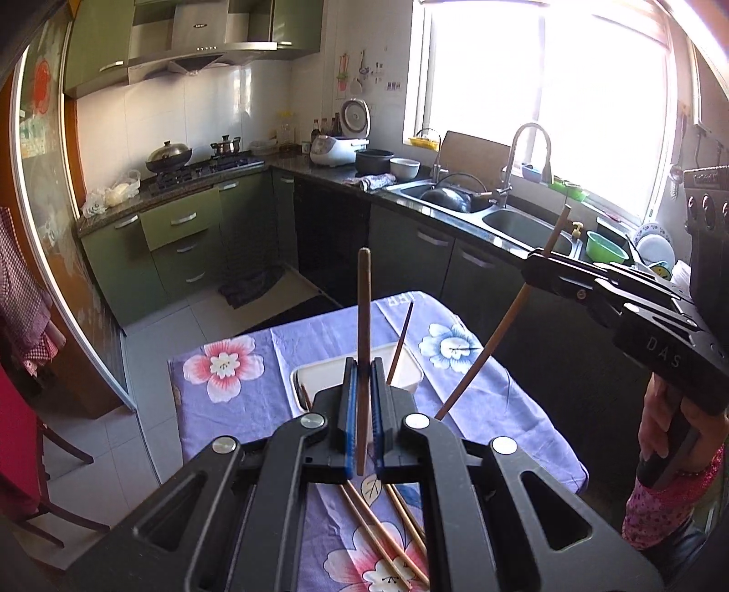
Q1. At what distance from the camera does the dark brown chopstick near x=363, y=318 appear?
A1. Around 0.13 m.

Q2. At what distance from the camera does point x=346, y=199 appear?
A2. Around 1.20 m.

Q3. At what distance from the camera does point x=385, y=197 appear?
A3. Around 1.04 m.

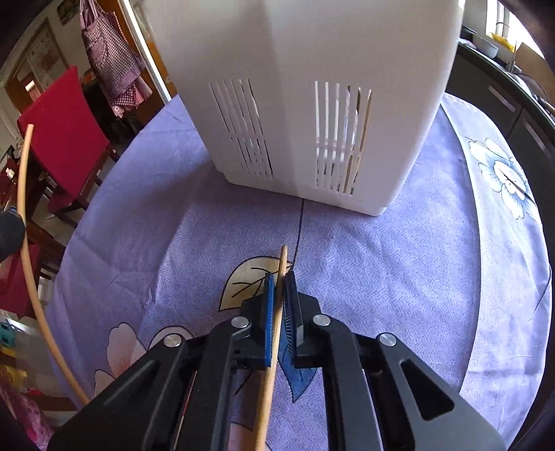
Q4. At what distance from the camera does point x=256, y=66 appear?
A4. Around 0.07 m.

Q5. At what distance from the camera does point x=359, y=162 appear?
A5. Around 0.11 m.

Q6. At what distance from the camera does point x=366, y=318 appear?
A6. Around 0.12 m.

